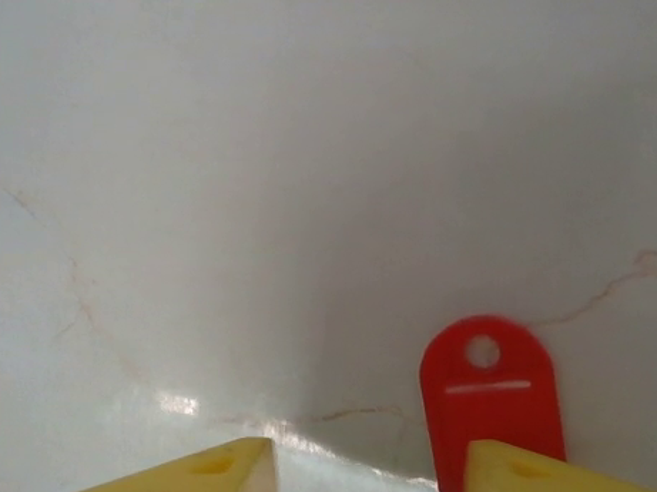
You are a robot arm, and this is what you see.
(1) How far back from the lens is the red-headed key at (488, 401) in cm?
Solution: 9.1 cm
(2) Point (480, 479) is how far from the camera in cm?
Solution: 8.2 cm
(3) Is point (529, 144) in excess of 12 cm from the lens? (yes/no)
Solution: No
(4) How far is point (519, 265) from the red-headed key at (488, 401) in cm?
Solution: 2.3 cm
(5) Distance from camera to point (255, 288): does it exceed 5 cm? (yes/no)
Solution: Yes
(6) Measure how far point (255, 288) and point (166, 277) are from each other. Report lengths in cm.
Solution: 1.9 cm
